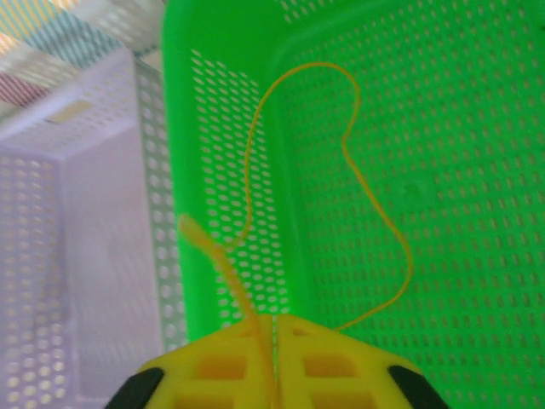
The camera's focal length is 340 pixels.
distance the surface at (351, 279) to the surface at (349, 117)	123 mm
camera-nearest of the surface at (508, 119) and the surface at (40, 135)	the surface at (508, 119)
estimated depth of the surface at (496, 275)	207 mm
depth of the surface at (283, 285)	258 mm
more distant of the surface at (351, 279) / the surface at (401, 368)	the surface at (351, 279)
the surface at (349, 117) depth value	257 mm
